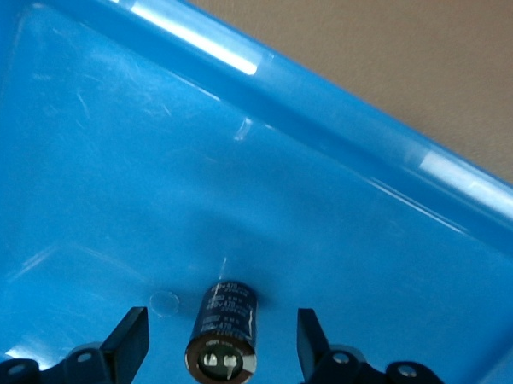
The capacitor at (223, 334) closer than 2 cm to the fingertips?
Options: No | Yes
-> No
